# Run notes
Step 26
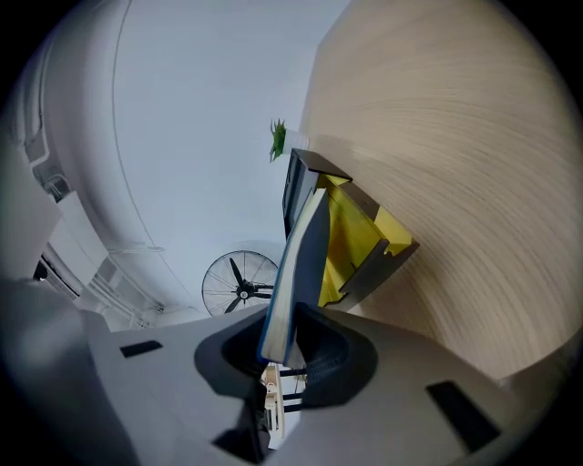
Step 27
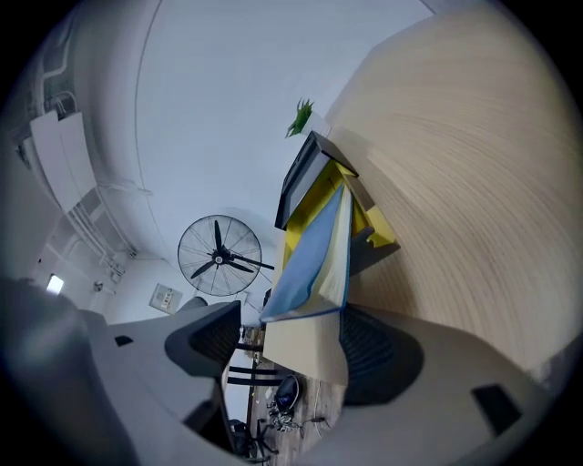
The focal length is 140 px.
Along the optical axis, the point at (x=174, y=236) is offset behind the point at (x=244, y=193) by 18.9 inches.
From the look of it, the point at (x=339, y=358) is 4.9 inches from the camera.
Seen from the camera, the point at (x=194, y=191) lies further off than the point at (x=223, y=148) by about 9.9 inches.
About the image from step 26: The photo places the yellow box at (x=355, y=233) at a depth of 5.2 inches.
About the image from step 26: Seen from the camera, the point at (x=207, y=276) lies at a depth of 41.9 inches.
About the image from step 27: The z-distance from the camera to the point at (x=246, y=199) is 42.7 inches.
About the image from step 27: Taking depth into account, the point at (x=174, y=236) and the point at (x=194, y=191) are 37.6 inches apart.
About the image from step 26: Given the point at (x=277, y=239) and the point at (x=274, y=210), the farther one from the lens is the point at (x=277, y=239).
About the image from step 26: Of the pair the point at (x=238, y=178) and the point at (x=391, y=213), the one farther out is the point at (x=238, y=178).
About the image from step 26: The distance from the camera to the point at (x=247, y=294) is 43.8 inches.
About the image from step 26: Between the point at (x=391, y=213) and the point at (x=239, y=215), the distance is 41.3 inches.
